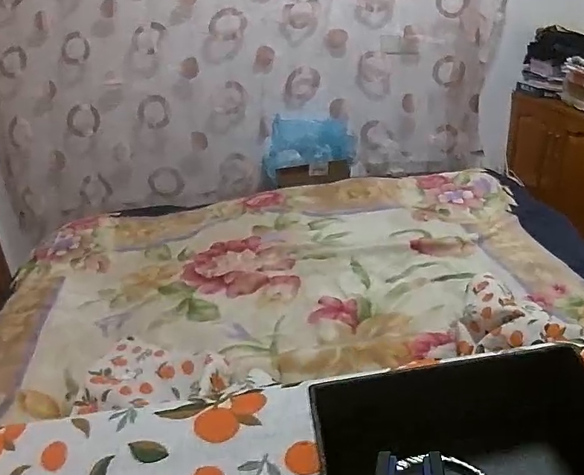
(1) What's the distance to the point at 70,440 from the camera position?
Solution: 23.8 centimeters
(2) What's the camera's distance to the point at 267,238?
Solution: 113.7 centimeters
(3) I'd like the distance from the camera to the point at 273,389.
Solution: 25.5 centimeters
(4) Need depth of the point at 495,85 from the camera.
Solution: 197.1 centimeters
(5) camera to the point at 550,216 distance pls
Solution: 113.0 centimeters
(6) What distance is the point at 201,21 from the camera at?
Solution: 173.8 centimeters
